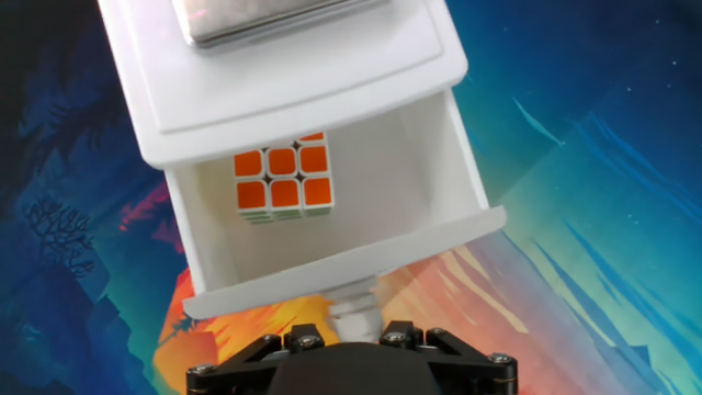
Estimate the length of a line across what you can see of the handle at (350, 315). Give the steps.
Actual span ≈ 2.6 cm
Edge pixels: (332, 321), (379, 307)
Span in pixels = √((379 - 332)² + (321 - 307)²) = 49 px
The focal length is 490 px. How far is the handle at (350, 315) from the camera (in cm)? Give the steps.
Depth = focal length × actual span / span in pixels = 490 × 2.6 / 49 = 26.0 cm
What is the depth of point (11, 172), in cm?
42.1
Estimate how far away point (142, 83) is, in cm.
23.9
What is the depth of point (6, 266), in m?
0.41
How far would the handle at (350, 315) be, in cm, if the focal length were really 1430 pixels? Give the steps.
Depth = focal length × actual span / span in pixels = 1430 × 2.6 / 49 = 75.9 cm
